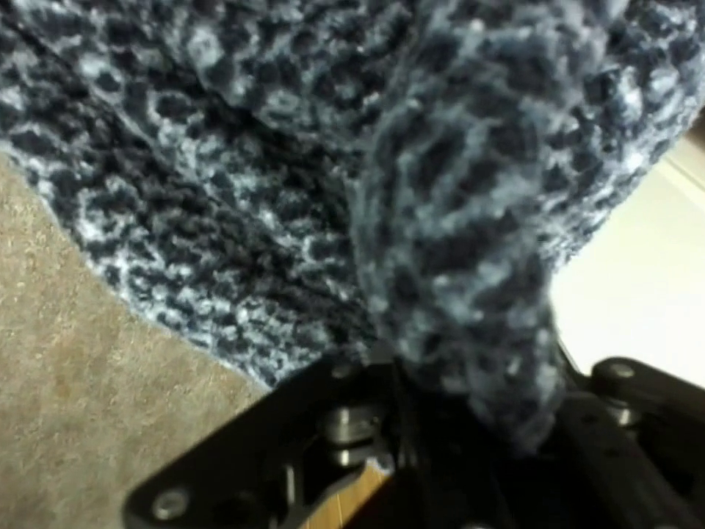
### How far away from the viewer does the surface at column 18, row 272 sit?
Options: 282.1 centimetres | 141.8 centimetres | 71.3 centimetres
141.8 centimetres

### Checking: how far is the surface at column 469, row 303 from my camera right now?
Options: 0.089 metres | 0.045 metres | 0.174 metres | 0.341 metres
0.089 metres

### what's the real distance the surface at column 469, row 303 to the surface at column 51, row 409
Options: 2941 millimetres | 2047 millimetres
2047 millimetres

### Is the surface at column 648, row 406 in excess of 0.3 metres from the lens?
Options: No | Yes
No

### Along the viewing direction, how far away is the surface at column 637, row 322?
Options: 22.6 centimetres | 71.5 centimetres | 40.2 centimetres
71.5 centimetres

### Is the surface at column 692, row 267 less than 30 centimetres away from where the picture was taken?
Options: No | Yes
No

